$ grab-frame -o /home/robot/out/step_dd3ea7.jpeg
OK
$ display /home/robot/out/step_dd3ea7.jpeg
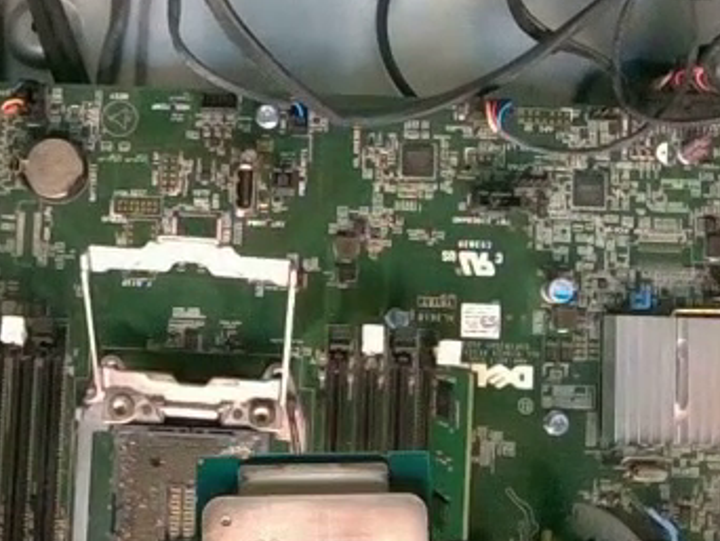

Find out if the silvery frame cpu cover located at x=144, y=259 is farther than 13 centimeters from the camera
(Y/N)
Y
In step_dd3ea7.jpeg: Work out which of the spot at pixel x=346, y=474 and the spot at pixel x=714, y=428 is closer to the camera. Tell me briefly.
The spot at pixel x=346, y=474 is in front.
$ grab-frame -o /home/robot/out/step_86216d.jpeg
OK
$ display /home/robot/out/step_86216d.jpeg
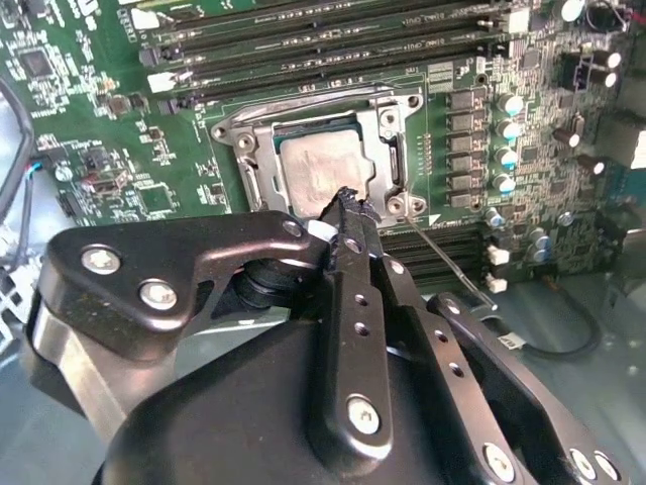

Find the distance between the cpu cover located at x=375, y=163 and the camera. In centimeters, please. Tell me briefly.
Somewhere near 19.7 centimeters.
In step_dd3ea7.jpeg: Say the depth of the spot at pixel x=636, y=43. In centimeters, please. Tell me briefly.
It's about 29.8 centimeters away.
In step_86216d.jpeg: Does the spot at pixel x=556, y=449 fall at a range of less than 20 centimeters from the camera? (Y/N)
Y
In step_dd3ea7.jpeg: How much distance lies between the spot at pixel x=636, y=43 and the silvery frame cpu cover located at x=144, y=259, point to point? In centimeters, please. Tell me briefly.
Around 18.5 centimeters, point to point.
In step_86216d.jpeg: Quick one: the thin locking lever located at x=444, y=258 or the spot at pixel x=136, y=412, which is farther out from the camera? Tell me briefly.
It would be the thin locking lever located at x=444, y=258.
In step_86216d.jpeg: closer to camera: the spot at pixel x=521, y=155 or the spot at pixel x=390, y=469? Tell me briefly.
the spot at pixel x=390, y=469
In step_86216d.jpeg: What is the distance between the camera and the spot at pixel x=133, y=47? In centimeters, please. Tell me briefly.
About 17.7 centimeters from the camera.
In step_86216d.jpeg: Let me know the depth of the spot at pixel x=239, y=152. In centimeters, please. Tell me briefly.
The camera is 19.6 centimeters from the spot at pixel x=239, y=152.
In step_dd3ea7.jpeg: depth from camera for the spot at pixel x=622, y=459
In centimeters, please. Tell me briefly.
I'd say 28.8 centimeters.
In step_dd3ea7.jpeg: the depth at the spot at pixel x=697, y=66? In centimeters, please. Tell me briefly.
About 28.4 centimeters.
